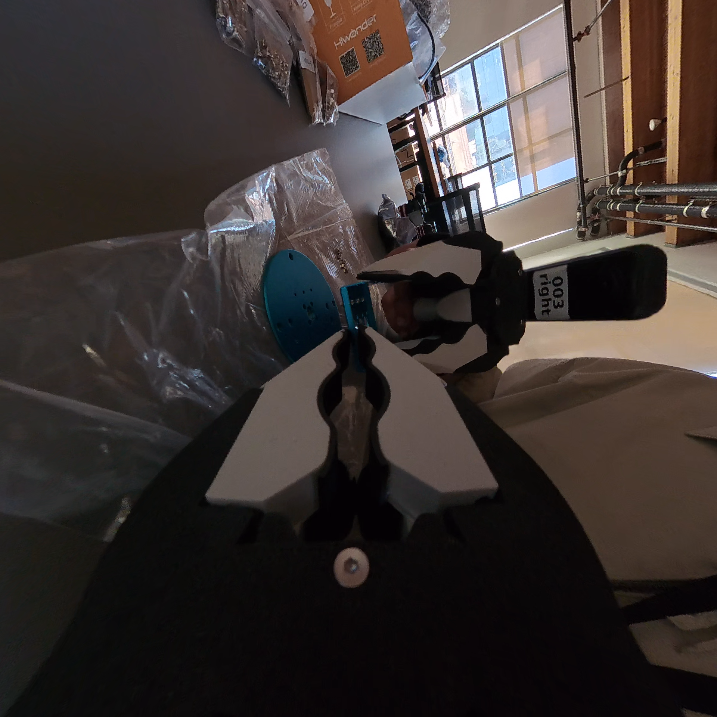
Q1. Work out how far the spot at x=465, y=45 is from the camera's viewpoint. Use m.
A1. 4.68 meters

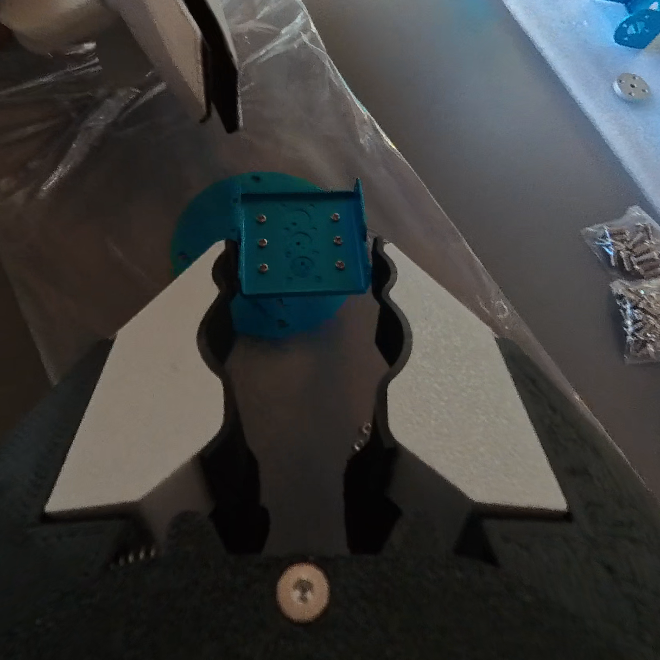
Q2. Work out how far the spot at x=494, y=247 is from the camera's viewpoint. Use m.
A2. 0.21 meters

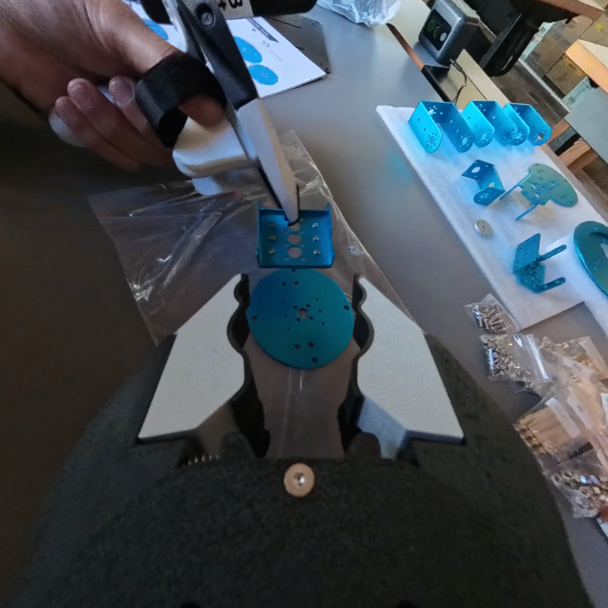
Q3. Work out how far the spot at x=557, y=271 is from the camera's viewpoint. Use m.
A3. 0.29 meters

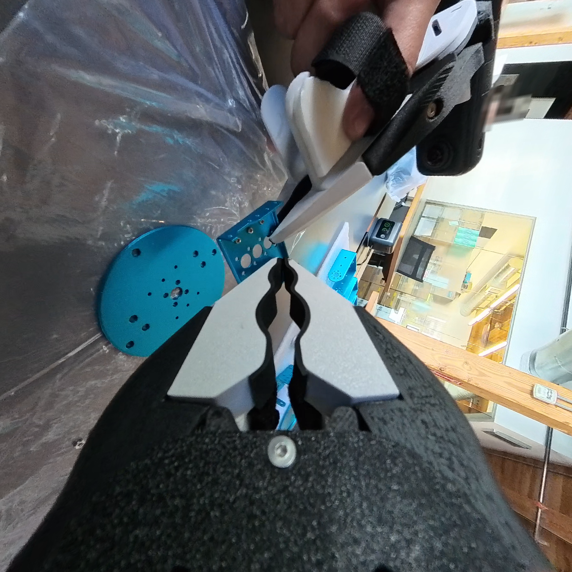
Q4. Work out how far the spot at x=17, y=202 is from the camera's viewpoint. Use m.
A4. 0.08 meters

